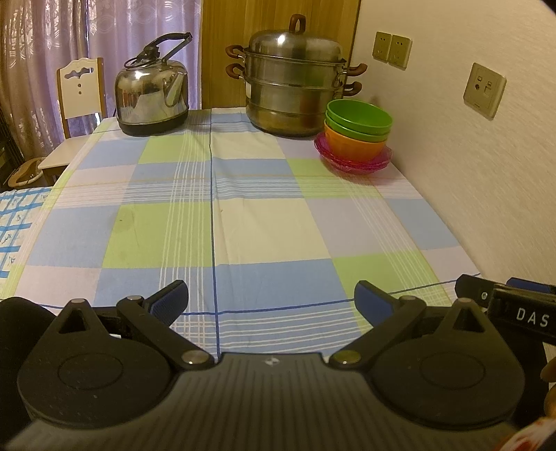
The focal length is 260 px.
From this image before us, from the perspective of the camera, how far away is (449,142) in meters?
0.438

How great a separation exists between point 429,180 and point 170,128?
68.8cm

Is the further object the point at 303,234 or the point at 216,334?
the point at 303,234

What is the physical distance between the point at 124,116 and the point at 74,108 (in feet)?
3.933

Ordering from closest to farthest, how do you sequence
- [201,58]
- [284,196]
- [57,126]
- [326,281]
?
1. [326,281]
2. [284,196]
3. [201,58]
4. [57,126]

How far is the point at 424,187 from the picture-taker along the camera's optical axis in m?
0.534

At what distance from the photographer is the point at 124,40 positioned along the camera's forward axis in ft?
3.703

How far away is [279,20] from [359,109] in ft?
1.357

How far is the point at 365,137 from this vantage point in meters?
0.481

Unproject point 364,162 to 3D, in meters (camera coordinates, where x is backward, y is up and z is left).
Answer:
(-0.530, 0.122, -0.201)

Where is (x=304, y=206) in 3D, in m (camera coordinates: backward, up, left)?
(-0.469, 0.023, -0.060)

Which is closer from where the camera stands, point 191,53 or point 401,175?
point 401,175

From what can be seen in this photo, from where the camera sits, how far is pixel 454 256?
0.396 metres

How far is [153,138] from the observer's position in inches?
24.71

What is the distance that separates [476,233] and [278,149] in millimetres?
488

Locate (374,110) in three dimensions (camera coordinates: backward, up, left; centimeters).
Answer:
(-54.5, 26.0, -24.5)

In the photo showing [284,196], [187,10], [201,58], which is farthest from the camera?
[187,10]

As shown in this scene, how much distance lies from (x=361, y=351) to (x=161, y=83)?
0.708 metres

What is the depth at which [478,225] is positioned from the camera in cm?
38.0

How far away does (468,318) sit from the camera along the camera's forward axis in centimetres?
7.1

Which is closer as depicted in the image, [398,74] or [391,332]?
[391,332]

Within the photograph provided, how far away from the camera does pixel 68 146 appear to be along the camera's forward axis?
126.0cm

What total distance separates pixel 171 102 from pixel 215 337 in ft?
1.932
